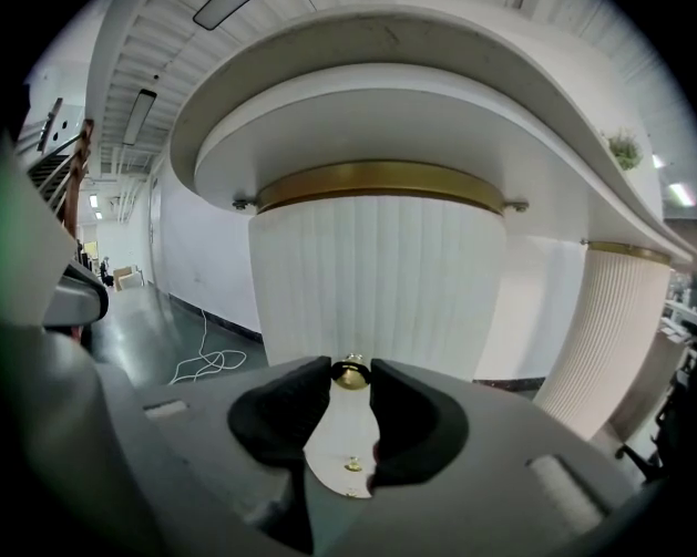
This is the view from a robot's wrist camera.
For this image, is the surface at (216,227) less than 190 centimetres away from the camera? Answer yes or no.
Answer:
Yes
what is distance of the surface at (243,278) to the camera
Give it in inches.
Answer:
The surface at (243,278) sits 38.3 inches from the camera.
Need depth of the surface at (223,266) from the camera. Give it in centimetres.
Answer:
Relative to the camera, the surface at (223,266) sits at a depth of 102.8 centimetres.
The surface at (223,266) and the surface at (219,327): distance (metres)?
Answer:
The surface at (219,327) lies at a distance from the surface at (223,266) of about 0.535 metres.
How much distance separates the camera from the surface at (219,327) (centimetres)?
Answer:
Along the camera's viewing axis, the surface at (219,327) is 116.1 centimetres out.
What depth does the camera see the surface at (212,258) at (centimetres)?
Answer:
The range from the camera to the surface at (212,258) is 106.1 centimetres.
